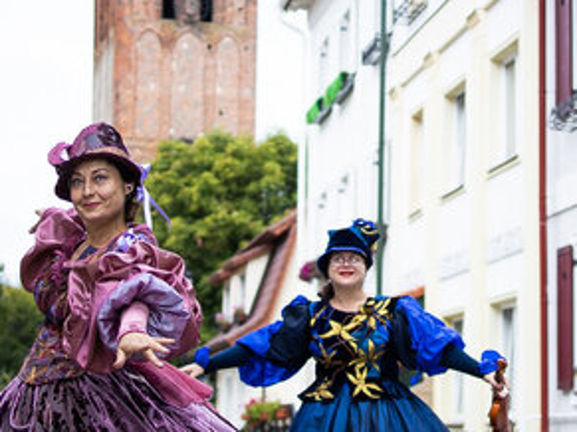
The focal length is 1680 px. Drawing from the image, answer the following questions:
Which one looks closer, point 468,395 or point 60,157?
point 60,157

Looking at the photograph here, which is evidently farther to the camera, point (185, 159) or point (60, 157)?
point (185, 159)

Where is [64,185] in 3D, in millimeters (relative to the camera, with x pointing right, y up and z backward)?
(-734, 100, -5617)

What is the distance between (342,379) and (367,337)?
0.24 meters

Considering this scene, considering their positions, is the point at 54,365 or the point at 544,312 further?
the point at 544,312

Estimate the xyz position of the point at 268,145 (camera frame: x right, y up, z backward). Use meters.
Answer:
(-0.71, 2.58, -62.04)

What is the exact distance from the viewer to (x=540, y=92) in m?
20.3

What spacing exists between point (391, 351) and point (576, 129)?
11892mm

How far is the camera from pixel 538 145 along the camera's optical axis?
66.8 ft

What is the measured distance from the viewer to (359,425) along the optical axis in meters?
7.67

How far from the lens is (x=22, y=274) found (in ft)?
18.1

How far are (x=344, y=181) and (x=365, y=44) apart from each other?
2958mm

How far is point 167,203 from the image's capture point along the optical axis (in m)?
61.5

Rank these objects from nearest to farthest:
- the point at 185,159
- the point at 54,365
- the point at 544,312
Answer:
the point at 54,365 < the point at 544,312 < the point at 185,159

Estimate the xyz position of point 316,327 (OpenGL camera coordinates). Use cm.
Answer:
(13, -52, -789)

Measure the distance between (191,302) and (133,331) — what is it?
0.39m

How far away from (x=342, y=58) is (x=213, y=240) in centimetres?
2705

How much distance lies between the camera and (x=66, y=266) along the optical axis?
540cm

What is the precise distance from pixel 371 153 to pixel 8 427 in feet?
81.2

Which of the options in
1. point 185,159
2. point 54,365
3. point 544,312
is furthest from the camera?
point 185,159

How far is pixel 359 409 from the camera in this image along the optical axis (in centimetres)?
773

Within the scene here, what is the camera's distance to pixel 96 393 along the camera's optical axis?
17.0ft

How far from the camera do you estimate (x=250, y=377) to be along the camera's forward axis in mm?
7950
